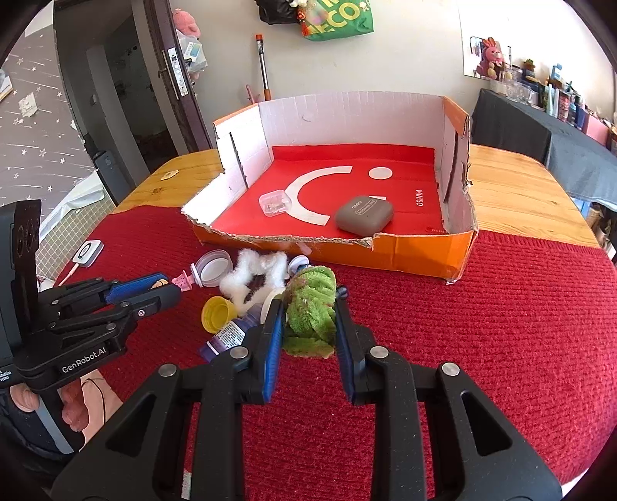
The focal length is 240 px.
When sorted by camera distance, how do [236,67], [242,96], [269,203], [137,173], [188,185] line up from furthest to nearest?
[137,173] > [242,96] > [236,67] > [188,185] > [269,203]

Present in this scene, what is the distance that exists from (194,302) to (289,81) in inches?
51.40

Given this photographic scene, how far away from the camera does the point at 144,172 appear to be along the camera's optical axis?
2.23 meters

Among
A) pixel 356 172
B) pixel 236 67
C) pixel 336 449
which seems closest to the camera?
pixel 336 449

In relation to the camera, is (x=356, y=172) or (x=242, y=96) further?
(x=242, y=96)

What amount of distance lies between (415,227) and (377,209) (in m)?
0.04

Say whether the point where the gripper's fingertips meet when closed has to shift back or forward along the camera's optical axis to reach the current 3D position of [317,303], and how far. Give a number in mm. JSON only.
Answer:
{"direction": "back", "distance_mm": 24}

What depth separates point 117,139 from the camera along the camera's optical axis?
1748 mm

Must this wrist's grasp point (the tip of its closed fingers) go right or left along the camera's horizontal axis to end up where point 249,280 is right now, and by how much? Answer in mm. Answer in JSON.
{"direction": "left", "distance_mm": 51}

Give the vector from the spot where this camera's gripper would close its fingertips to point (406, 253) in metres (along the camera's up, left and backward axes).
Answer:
(0.031, -0.068, -0.026)

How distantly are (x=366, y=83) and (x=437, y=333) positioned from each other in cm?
125.9

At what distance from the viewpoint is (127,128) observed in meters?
1.84

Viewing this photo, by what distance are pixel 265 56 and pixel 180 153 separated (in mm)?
1089

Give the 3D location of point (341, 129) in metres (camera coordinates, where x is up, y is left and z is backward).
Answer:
(0.170, -0.050, -0.315)

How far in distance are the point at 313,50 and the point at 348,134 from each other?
1.04 metres

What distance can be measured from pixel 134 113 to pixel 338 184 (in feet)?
14.33

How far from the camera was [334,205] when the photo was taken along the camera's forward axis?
267 millimetres

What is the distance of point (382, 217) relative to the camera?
0.21 meters

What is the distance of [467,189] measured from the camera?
0.17 metres

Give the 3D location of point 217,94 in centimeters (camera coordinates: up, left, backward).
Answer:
(97.6, 57.9, -123.6)

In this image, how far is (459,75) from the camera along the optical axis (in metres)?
0.78

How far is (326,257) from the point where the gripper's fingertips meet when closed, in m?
0.07

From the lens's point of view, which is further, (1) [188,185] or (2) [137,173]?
(2) [137,173]

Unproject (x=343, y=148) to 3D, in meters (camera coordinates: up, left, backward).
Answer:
(0.145, -0.053, -0.330)

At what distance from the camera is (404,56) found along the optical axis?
0.82 metres

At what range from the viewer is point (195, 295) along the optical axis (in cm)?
20.9

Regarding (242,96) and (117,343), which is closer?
(117,343)
